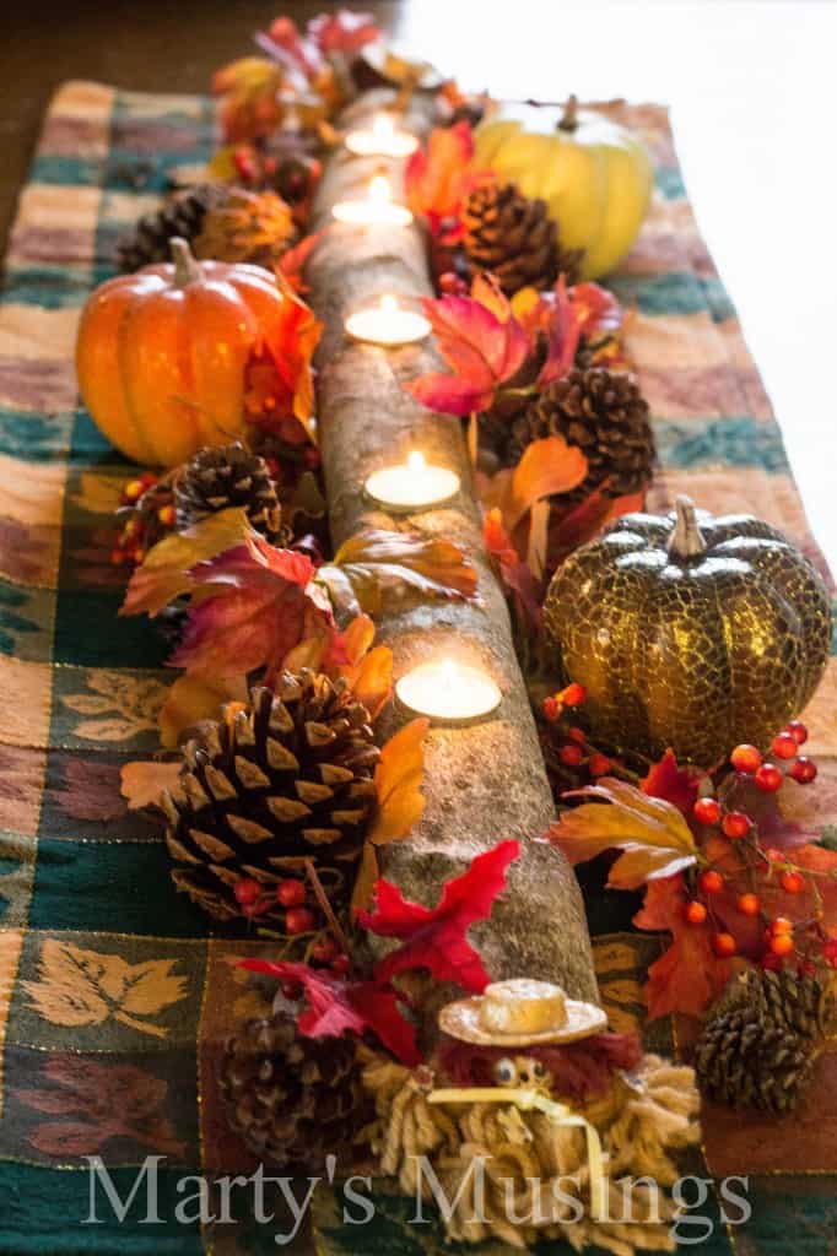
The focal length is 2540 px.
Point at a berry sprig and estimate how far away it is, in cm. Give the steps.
Position in the image: (756, 860)
Endpoints: (756, 747), (762, 963)
Size in pixels = √((762 − 756)² + (963 − 747)²) = 216 px
Physical size ≈ 7.7 cm
Distance from the camera = focal length × physical size / size in pixels = 2540 × 7.7 / 216 = 90.5 cm
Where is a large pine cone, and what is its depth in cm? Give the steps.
Position in the image: (273, 792)
Endpoints: (190, 896), (354, 694)
Size in pixels = √((354 − 190)² + (896 − 694)²) = 260 px
Physical size ≈ 8.9 cm
Distance from the camera = focal length × physical size / size in pixels = 2540 × 8.9 / 260 = 86.9 cm
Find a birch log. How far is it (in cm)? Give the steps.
Position in the image: (421, 632)
Endpoints: (346, 117), (528, 972)
Size in pixels = √((528 − 346)² + (972 − 117)²) = 874 px
Physical size ≈ 33.4 cm
Distance from the camera = focal length × physical size / size in pixels = 2540 × 33.4 / 874 = 97.1 cm
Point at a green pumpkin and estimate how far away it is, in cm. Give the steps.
Position in the image: (687, 633)
Endpoints: (544, 623), (829, 640)
Size in pixels = √((829 − 544)² + (640 − 623)²) = 286 px
Physical size ≈ 10.7 cm
Distance from the camera = focal length × physical size / size in pixels = 2540 × 10.7 / 286 = 95.0 cm
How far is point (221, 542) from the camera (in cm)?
96.4
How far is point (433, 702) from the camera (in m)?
0.926
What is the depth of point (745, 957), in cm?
88.6
